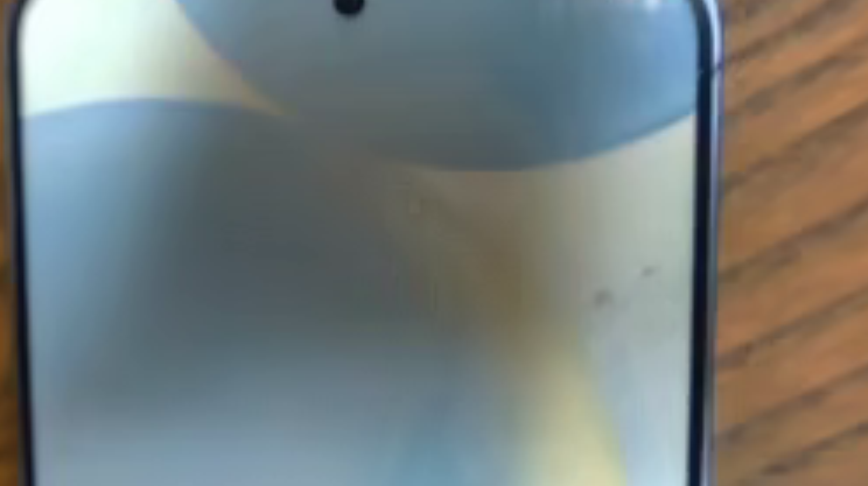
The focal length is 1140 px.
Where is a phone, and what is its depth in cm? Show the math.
Location: (365, 148)
Edges: (22, 351), (708, 351)
Apparent size = 708 - 22 = 686 px
Physical size ~ 7.3 cm
Distance from the camera = focal length * physical size / apparent size = 1140 * 7.3 / 686 = 12.1 cm
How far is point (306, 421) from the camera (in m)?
0.12
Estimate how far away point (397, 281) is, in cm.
11.9
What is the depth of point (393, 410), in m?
0.12
